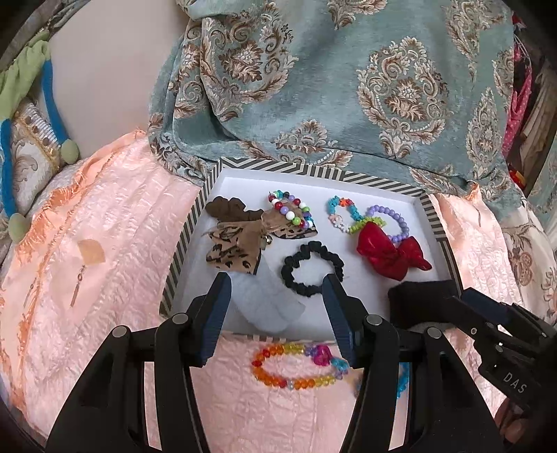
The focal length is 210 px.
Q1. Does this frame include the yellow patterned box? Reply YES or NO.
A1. NO.

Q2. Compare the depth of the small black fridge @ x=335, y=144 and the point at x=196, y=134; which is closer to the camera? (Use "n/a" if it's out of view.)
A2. n/a

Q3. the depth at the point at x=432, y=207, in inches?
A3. Approximately 10.4 inches.

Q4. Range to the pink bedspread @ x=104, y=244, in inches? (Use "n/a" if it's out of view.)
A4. About 8.9 inches from the camera.

